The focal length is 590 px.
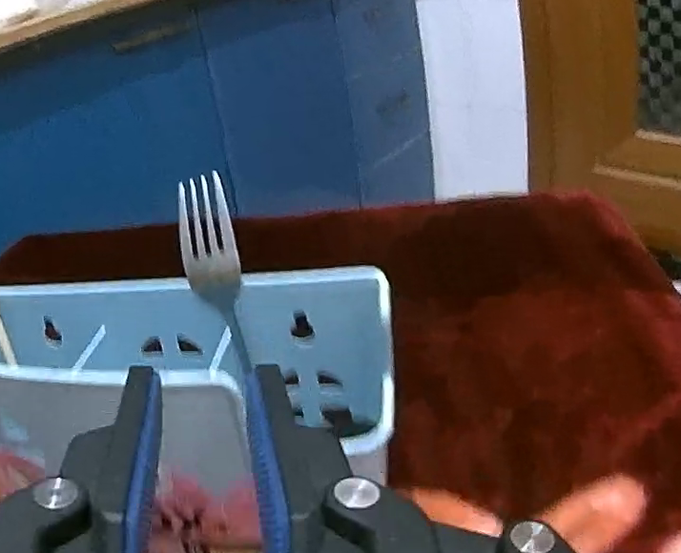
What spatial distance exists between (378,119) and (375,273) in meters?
1.24

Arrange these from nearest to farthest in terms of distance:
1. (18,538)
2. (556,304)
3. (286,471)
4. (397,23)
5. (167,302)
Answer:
1. (18,538)
2. (286,471)
3. (167,302)
4. (556,304)
5. (397,23)

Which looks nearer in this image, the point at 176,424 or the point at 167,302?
the point at 176,424

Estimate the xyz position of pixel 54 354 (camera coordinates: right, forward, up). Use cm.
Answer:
(-13.8, 26.0, -4.0)

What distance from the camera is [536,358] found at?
0.33 meters

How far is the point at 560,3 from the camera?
1.24m

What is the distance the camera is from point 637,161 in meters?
1.33

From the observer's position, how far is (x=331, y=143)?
4.161 feet

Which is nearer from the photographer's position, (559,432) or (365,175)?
(559,432)

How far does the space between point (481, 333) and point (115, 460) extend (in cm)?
29.4

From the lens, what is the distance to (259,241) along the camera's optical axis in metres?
0.49

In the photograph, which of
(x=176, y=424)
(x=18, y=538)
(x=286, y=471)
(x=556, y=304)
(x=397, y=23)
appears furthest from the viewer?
(x=397, y=23)

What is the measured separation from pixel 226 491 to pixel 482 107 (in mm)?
1486

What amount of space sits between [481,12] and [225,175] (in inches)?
33.17

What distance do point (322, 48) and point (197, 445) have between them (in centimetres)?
111.5

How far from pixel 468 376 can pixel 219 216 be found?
6.71 inches

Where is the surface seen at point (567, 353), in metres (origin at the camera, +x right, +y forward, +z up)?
(0.134, 0.323, -0.045)

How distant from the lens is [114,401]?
18.7 centimetres

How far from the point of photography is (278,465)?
3.54 inches

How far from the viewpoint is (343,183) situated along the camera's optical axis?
52.89 inches

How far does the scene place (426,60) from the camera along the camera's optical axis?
1541mm

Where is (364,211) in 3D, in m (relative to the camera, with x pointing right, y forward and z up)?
(0.022, 0.509, 0.056)

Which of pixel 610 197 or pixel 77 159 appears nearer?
pixel 77 159
